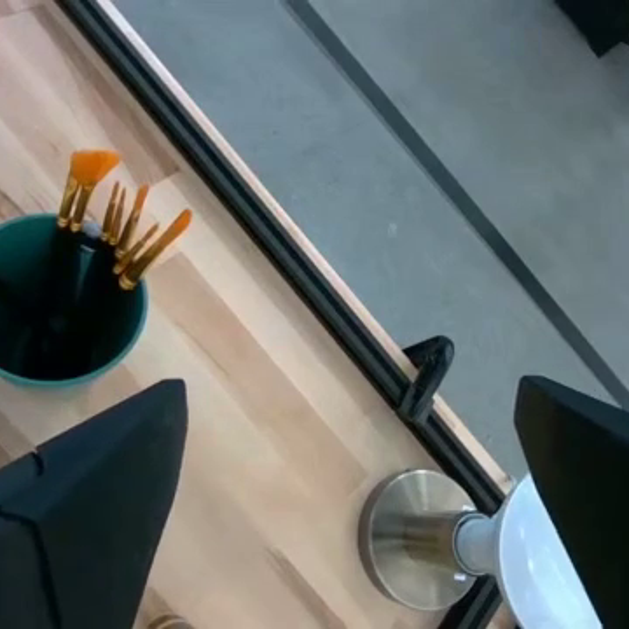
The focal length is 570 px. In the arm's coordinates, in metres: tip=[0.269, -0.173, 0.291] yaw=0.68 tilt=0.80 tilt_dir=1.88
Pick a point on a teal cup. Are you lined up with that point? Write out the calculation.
Teal cup: at (13, 245)
Going straight down, the gripper lands at: (167, 495)
Offset right in the image: about -0.099 m
Offset up in the image: about 0.108 m
Image right, in the arm's axes = (cos(yaw), sin(yaw)) = (cos(0.68), sin(0.68)) = (0.778, 0.629)
Image up, in the arm's axes = (-sin(yaw), cos(yaw)) = (-0.629, 0.778)
Move = offset right * image right + offset up * image up = -0.099 * (0.778, 0.629) + 0.108 * (-0.629, 0.778) = (-0.145, 0.022) m
New position = tip + move = (0.269, -0.173) + (-0.145, 0.022) = (0.124, -0.151) m
Distance to move = sqrt((-0.145)^2 + 0.022^2) = 0.147 m
Lined up (within 0.02 m)? 0.147 >= 0.02, so no
